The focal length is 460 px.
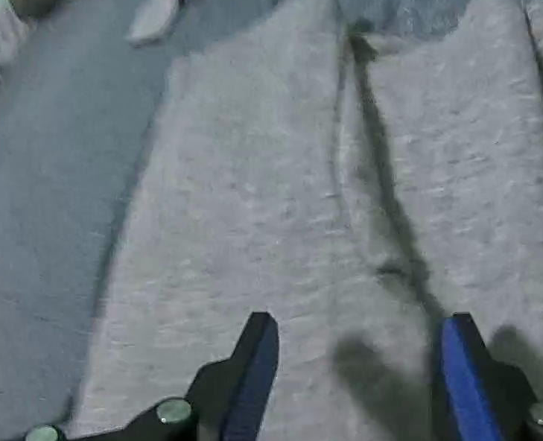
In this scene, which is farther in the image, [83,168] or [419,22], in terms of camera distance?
[83,168]

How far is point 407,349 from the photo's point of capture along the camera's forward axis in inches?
4.93

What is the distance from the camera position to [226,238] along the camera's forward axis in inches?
8.15

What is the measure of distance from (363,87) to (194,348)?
13.8 centimetres

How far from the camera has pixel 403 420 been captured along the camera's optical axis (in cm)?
11.5

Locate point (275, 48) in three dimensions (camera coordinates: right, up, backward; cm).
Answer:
(0.0, 9.8, -24.7)

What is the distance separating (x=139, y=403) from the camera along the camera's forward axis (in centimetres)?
19.4

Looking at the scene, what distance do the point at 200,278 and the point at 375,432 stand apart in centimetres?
11.2

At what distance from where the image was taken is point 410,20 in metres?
0.247

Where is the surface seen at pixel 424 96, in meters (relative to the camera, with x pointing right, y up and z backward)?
(0.062, 0.051, -0.174)

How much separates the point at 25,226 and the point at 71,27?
608 mm

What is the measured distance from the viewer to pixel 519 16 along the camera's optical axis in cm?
15.6

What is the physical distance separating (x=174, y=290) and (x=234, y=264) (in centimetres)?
3.9

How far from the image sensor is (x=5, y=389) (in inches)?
15.84

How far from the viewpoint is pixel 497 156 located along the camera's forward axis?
140 millimetres

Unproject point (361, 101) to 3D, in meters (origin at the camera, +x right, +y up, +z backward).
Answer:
(0.039, 0.052, -0.193)

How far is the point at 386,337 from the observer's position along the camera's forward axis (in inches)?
5.15

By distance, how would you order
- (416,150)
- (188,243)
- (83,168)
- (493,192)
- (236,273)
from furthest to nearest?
(83,168) > (188,243) > (236,273) > (416,150) > (493,192)

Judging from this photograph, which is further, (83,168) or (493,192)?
(83,168)

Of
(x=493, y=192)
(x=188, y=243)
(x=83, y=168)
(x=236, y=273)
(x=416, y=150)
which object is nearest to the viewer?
(x=493, y=192)

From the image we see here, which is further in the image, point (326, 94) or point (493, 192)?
point (326, 94)

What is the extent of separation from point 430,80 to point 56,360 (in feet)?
1.155

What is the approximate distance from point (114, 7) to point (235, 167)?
0.662 metres
